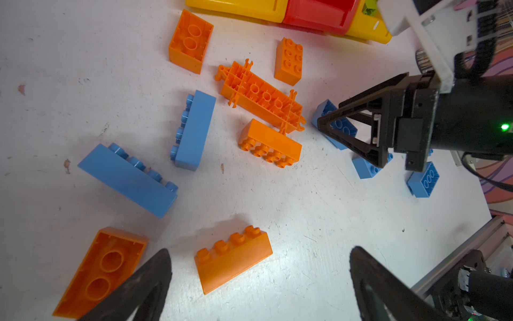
- How long would the orange brick at pixel (191, 38) be if I held it up to a ruler (millimetres)? Just the number.
= 52
- Give me the depth of the orange brick at pixel (191, 38). Give it in millimetres. Just the number.
= 182
